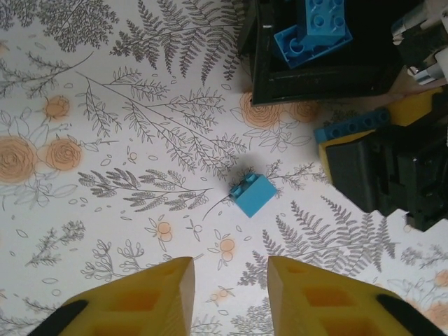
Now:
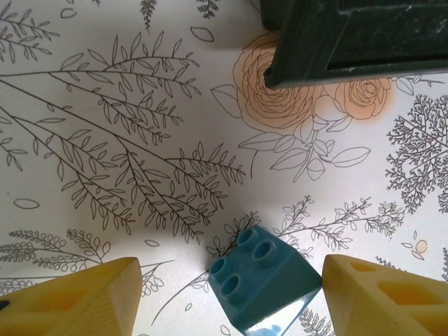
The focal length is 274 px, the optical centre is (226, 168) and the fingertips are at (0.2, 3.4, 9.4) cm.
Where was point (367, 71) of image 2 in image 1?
[290, 98]
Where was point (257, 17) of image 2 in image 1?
[249, 79]
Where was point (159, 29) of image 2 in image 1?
[208, 86]
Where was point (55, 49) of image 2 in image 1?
[168, 95]
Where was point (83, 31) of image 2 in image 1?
[178, 88]
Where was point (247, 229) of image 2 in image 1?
[248, 174]
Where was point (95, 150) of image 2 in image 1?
[181, 135]
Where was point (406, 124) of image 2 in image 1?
[330, 124]
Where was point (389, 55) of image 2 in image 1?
[299, 92]
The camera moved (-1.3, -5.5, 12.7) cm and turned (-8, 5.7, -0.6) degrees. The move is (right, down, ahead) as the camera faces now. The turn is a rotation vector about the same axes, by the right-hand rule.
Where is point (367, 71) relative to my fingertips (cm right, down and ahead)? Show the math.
Same point in image 1: (290, 98)
Lens distortion: small
Without the rotation = (290, 98) rotated by (8, -5.7, 0.6) degrees = (265, 58)
Shift in x = 265 − 367 = -102 px
Pixels from centre = 265 − 226 = 39 px
Depth = (focal length × move right − pixels from centre × move ahead) / shift = (274 × (-1.3) − 39 × 12.7) / (-102) = (-356.2 − 495.3) / (-102) = -851.5 / (-102) = 8.3 cm
Right of the camera = (x − centre x) × depth / focal length = (367 − 226) × 8.3 / 274 = 4.3 cm
Down from the camera = (y − centre y) × depth / focal length = (71 − 168) × 8.3 / 274 = -2.9 cm
Offset = (right, down, depth) − fingertips = (4.3, -2.9, 8.3) − (0.2, 3.4, 9.4) = (4.1, -6.3, -1.1) cm
If I closed now, would that point be between the fingertips? no
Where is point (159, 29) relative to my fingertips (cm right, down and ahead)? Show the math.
Same point in image 1: (208, 86)
Lens distortion: small, but the parallax is too slight for a reliable depth
Estimated depth ≈ 10.0 cm
Right of the camera = (x − centre x) × depth / focal length = (159 − 226) × 10.0 / 274 = -2.4 cm
Down from the camera = (y − centre y) × depth / focal length = (29 − 168) × 10.0 / 274 = -5.1 cm
Offset = (right, down, depth) − fingertips = (-2.4, -5.1, 10.0) − (0.2, 3.4, 9.4) = (-2.6, -8.5, 0.6) cm
If I closed now, would that point be between the fingertips? no
